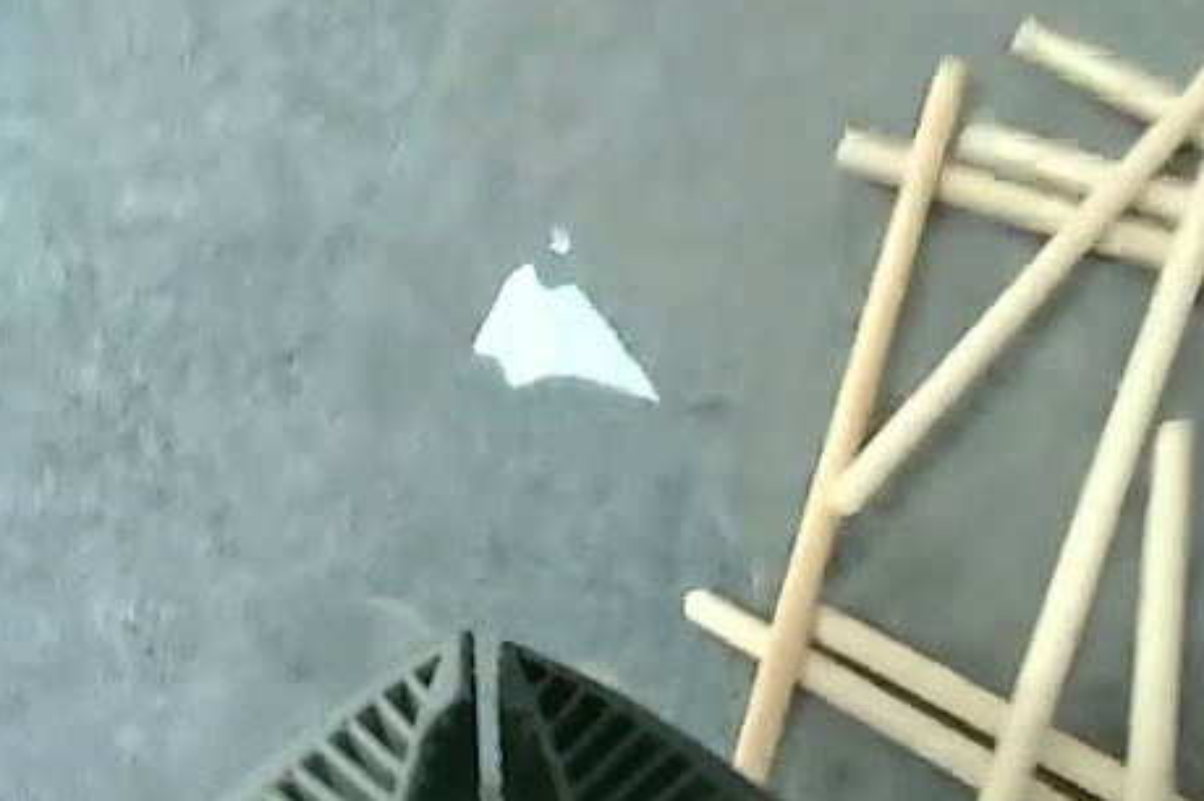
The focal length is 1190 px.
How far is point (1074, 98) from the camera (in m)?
0.203
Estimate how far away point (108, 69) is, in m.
0.255
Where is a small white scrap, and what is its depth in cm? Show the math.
Position in the image: (543, 331)
Opposite edges: (489, 309), (656, 392)
Apparent span = √((656 − 489)² + (392 − 309)²) = 186 px
Actual span ≈ 3.4 cm
Distance from the camera = focal length × actual span ÷ apparent span = 1190 × 3.4 ÷ 186 = 21.8 cm
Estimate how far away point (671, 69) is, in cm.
21.8
